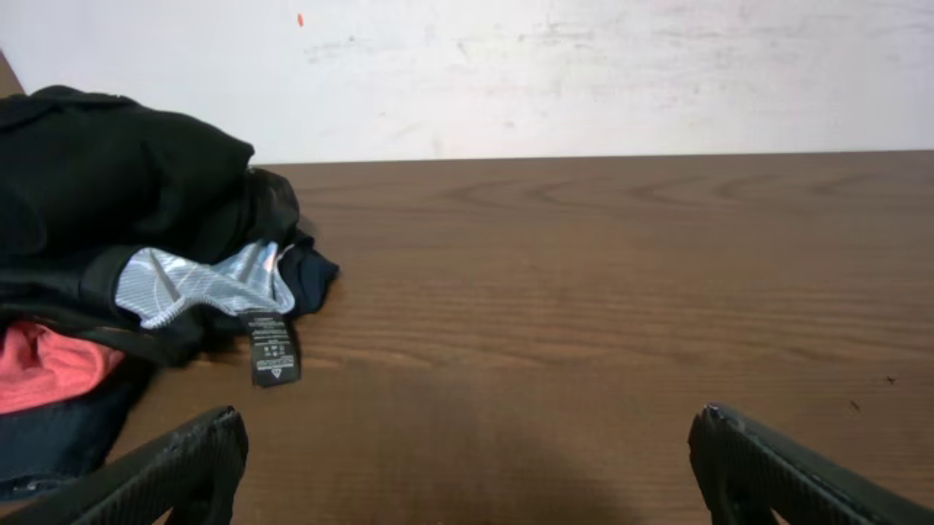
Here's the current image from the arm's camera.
Hey, is the label within 7.4in of your fingertips right now? Write 1 for yes and 0 for no.
0
Measure the sideways offset of the fabric at 167,283 from the jaws. Reply in plain English.
7.1in left or so.
How far must the jaws travel forward to reach the level of the dark cloth at 307,270? Reply in plain English.
Something like 10.0in.
